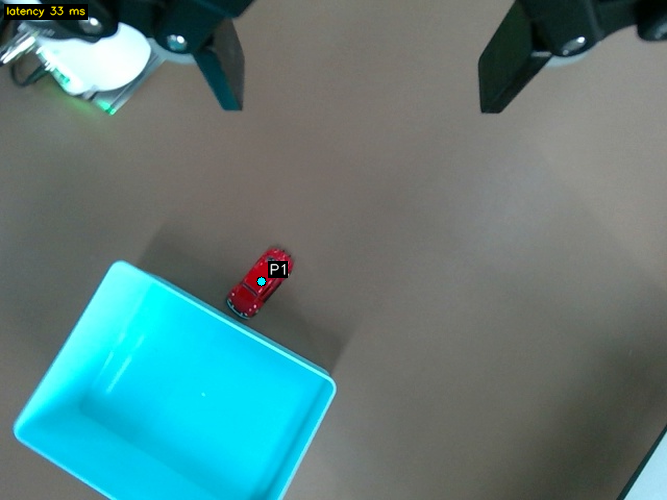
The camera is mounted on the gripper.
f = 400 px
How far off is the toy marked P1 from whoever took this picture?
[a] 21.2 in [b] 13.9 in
a
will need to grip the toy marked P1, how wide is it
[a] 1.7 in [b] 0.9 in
a
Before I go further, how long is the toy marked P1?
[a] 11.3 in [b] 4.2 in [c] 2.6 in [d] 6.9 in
b
